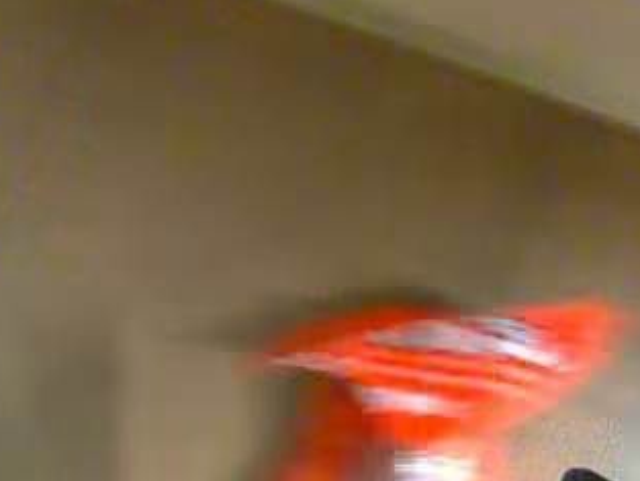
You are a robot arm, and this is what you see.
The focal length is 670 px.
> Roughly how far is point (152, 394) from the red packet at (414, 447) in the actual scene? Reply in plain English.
The actual distance between point (152, 394) and the red packet at (414, 447) is close to 10.2 cm.
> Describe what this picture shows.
A very blurry view of a bright orange-red object with whitish patches against a plain brownish-grey background, with a paler area in the top right corner.
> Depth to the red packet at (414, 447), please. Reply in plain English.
The camera is separated from the red packet at (414, 447) by 24.6 cm.
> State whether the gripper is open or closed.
It can't be told, because too little of the gripper is visible.
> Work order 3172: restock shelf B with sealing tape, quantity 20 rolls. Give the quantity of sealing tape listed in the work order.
20 rolls
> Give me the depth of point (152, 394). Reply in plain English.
The range from the camera to point (152, 394) is 25.8 cm.
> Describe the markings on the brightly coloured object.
It has blurry whitish and silvery patches and streaks.
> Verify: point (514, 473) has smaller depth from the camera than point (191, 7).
yes
